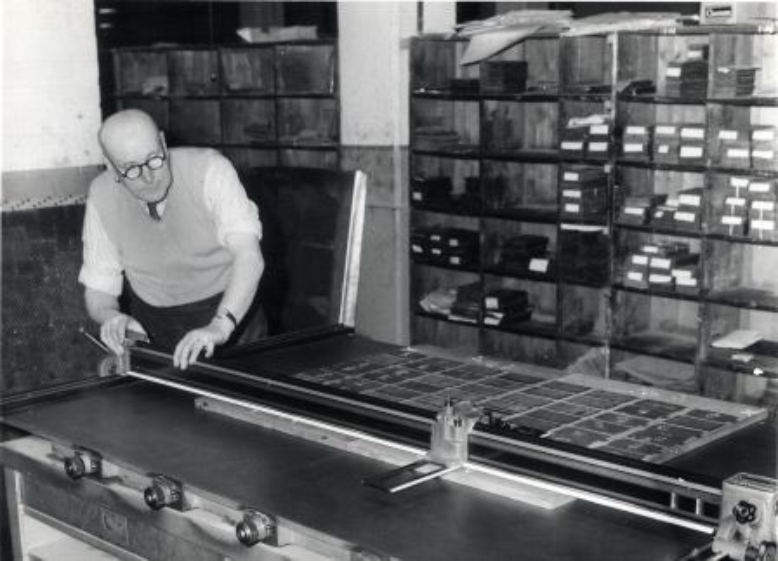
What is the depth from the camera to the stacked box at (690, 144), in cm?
467.2
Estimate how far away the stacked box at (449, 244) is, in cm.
561.7
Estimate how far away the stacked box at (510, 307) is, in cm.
544.9
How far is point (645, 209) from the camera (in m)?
4.902
